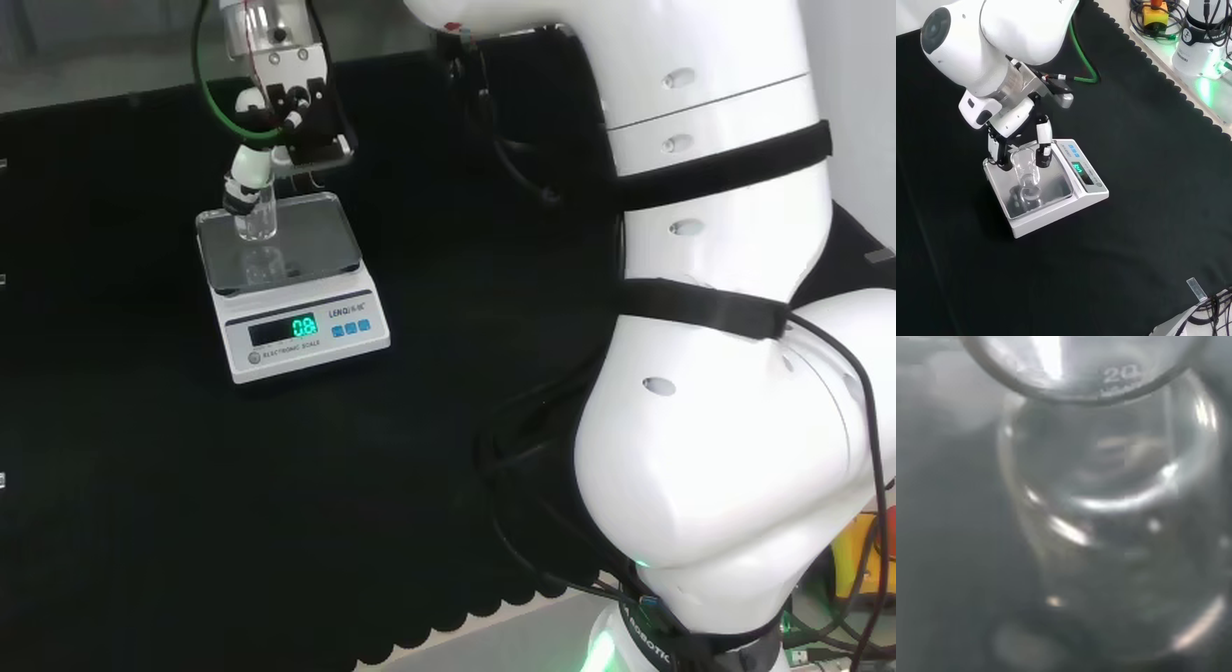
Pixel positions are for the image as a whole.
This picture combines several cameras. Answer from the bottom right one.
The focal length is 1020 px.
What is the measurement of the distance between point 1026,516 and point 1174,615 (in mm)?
35

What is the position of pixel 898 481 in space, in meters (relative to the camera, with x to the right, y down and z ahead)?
(-0.032, -0.004, 0.202)

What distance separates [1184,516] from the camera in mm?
193

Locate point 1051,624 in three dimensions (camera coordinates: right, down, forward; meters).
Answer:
(-0.002, 0.022, 0.186)

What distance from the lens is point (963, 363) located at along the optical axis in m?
0.212

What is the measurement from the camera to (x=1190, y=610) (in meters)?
0.185

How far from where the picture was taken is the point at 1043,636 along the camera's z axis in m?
0.186

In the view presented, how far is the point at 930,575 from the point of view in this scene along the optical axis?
0.193 meters

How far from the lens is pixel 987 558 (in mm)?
193

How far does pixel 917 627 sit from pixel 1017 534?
0.084ft

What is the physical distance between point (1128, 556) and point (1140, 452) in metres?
0.022

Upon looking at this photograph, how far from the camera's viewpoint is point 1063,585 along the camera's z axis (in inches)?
7.46

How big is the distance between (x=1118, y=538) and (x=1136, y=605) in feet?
0.046

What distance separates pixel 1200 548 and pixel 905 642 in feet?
0.187

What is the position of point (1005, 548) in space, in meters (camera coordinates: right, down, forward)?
(-0.011, 0.008, 0.194)

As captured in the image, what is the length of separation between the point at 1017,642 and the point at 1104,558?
2.3 centimetres

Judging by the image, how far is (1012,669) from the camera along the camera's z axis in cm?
18.3

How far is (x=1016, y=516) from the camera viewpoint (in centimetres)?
19.7
